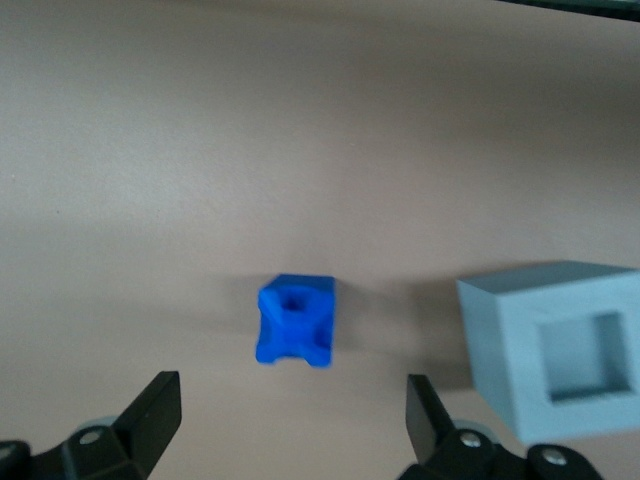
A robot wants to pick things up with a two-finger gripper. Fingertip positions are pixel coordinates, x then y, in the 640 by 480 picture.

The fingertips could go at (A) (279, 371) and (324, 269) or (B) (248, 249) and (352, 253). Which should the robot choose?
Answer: A

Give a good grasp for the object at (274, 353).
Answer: [[246, 317], [350, 320]]

